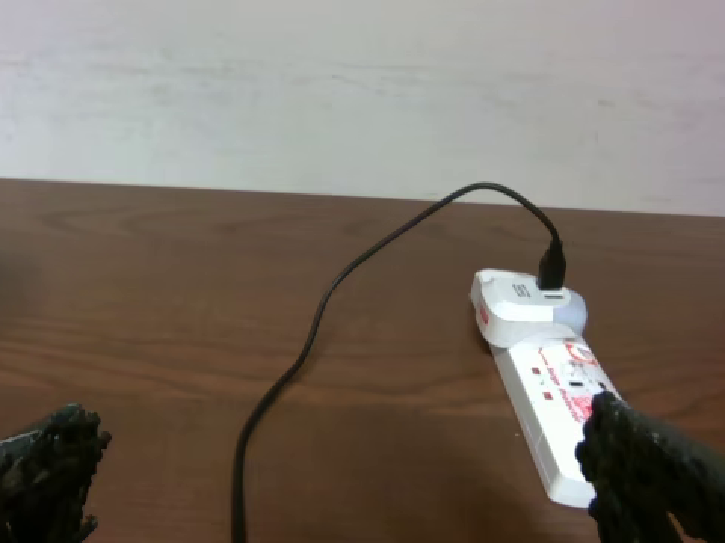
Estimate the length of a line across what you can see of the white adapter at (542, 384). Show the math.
Actual span ≈ 6.3 cm
Endpoints: (511, 398), (597, 362)
Span in pixels = √((597 − 511)² + (398 − 362)²) = 93 px
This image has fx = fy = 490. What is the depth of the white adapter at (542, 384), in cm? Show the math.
Depth = focal length × actual span / span in pixels = 490 × 6.3 / 93 = 33.2 cm
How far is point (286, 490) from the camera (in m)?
0.266
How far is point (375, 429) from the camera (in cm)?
30.5
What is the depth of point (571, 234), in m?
0.556
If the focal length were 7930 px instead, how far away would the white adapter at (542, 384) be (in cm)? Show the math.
Depth = focal length × actual span / span in pixels = 7930 × 6.3 / 93 = 537.2 cm
